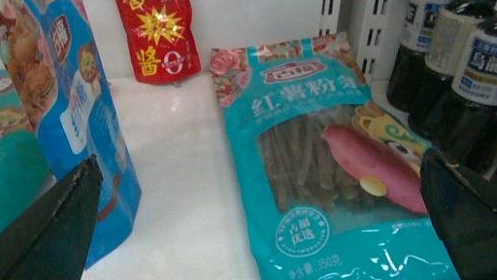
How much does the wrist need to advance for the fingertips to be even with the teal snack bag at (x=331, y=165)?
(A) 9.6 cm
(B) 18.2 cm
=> (B) 18.2 cm
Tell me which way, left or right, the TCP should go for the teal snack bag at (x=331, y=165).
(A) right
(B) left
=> (A) right
